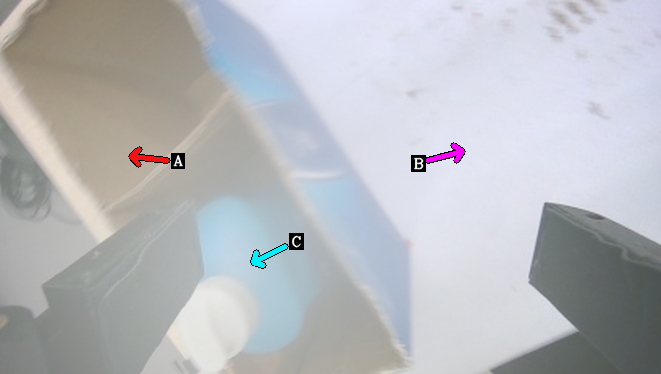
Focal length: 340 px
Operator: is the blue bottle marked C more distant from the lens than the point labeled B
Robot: no
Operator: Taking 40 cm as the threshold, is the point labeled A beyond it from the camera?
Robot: no
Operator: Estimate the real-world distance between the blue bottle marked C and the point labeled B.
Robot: Just about 21.2 cm.
